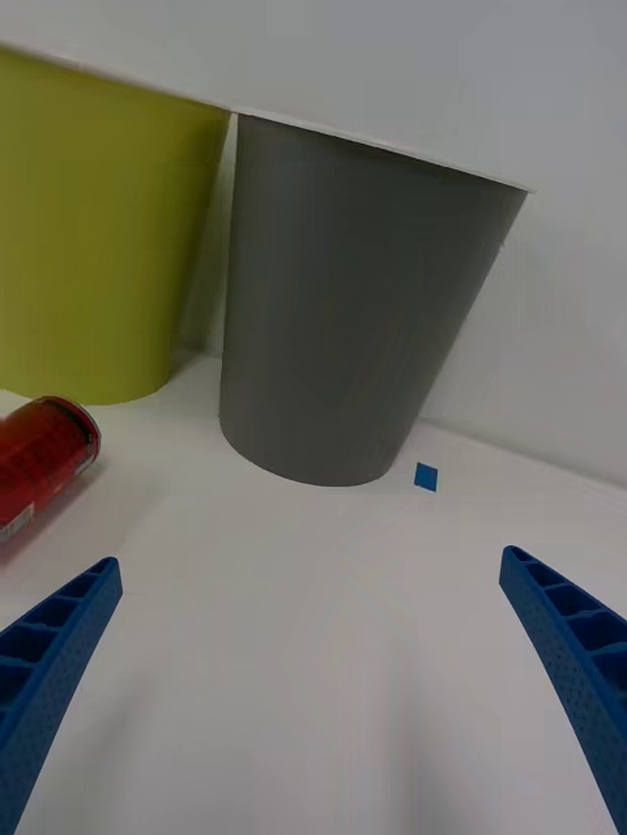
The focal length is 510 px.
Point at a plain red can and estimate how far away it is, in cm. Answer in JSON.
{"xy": [39, 459], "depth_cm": 27.1}
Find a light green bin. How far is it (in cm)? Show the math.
Position in the image: (92, 236)
Endpoints: (116, 81), (116, 403)
Size in pixels = 403 - 81 = 322 px
Real size ≈ 22.6 cm
Depth = focal length × real size / size in pixels = 510 × 22.6 / 322 = 35.8 cm
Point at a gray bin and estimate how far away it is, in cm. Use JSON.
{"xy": [354, 315], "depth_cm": 31.2}
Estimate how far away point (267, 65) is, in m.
0.415
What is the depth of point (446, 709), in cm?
24.8
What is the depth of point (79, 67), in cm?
27.6
